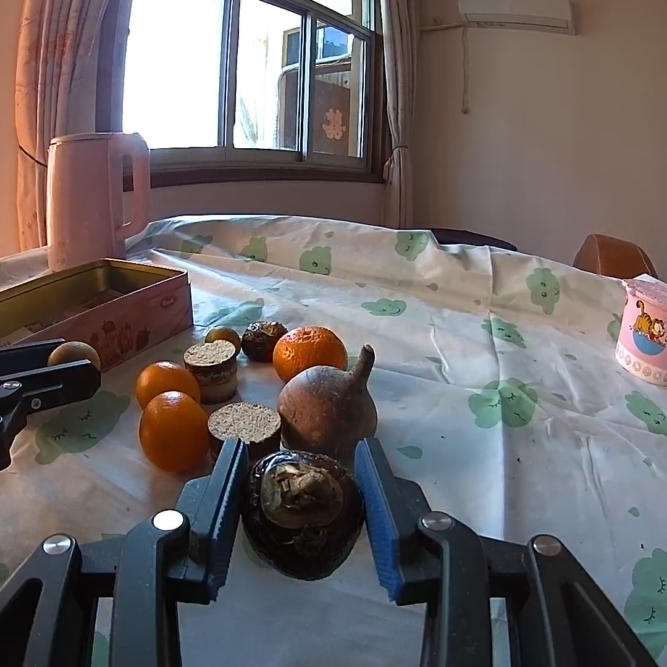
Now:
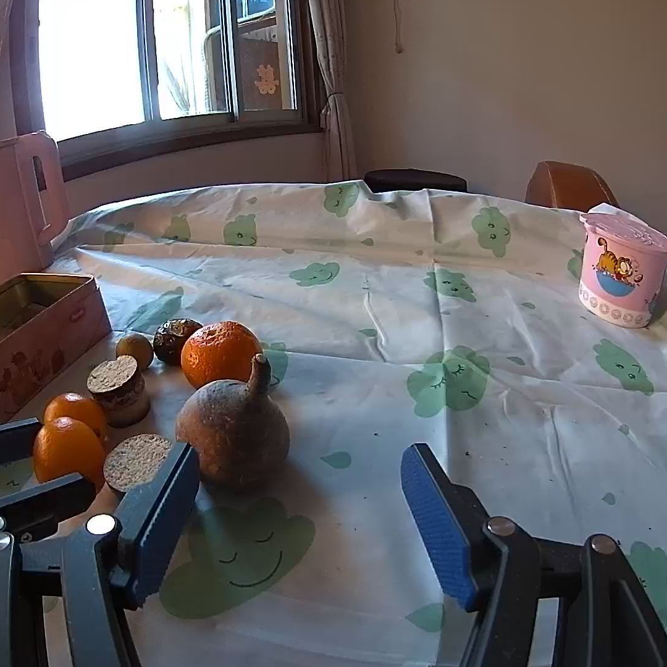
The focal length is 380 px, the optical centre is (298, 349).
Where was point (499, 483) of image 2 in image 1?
[544, 486]
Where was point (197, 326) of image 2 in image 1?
[285, 330]
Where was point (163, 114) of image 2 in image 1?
[235, 142]
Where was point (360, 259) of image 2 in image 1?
[425, 301]
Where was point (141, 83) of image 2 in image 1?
[219, 108]
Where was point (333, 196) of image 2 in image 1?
[404, 241]
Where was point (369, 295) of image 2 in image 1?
[434, 330]
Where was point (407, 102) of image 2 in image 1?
[468, 163]
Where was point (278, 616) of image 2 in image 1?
[359, 571]
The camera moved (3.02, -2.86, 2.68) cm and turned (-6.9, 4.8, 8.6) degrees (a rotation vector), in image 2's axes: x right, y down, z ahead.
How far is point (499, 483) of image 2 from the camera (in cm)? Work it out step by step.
Match in image 1: (544, 486)
Lens distortion: too large to triangulate
Depth: about 14.7 cm
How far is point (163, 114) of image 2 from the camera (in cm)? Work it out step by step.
Match in image 1: (235, 142)
Lens distortion: too large to triangulate
Depth: about 134.7 cm
